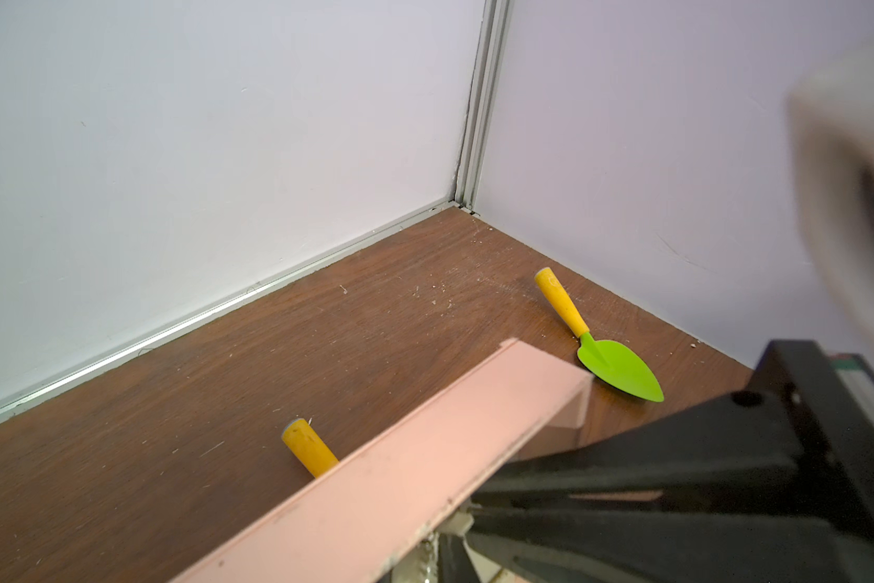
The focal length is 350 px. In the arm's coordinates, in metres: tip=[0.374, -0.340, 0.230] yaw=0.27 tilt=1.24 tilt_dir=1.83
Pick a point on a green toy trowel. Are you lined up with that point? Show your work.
Green toy trowel: at (609, 358)
Going straight down, the gripper lands at: (409, 537)
Gap right in the picture ≈ 0.248 m
Gap up in the picture ≈ 0.247 m
Picture right, in the arm's axes = (cos(yaw), sin(yaw)) = (cos(0.27), sin(0.27)) = (0.964, 0.267)
Picture up, in the arm's axes = (-sin(yaw), cos(yaw)) = (-0.267, 0.964)
Move = gap right · picture right + gap up · picture up = 0.248 · (0.964, 0.267) + 0.247 · (-0.267, 0.964) = (0.173, 0.304) m
New position = tip + move = (0.374, -0.340) + (0.173, 0.304) = (0.547, -0.036) m
Distance to move = √(0.173² + 0.304²) = 0.350 m
Lined up (within 0.02 m)? 0.350 ≥ 0.02, so no
